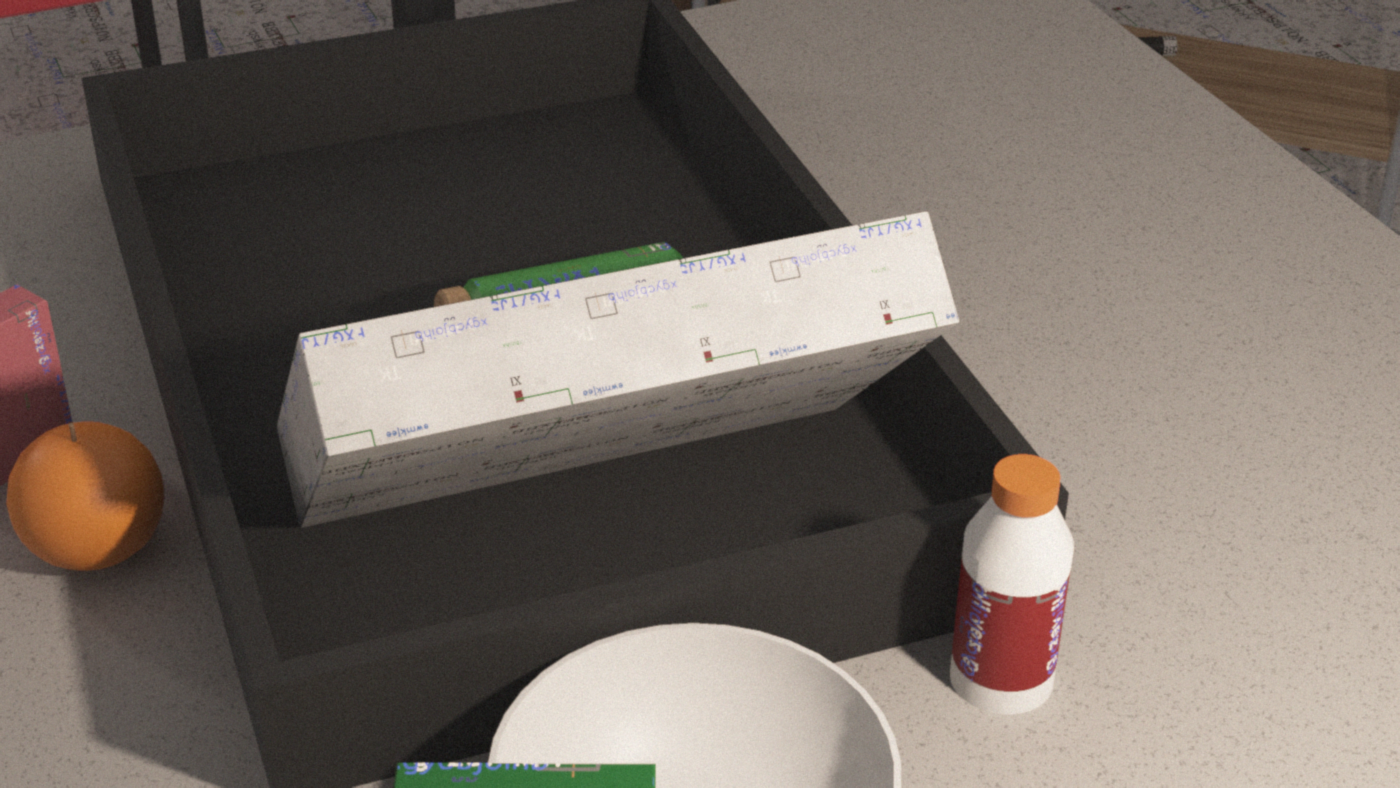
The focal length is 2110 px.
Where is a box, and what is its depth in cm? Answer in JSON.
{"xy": [603, 366], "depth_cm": 97.2}
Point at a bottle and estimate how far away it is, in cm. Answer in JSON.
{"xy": [1012, 591], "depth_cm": 97.1}
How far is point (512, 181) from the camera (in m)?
1.412
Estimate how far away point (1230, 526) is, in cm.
113.2
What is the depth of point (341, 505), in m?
1.082
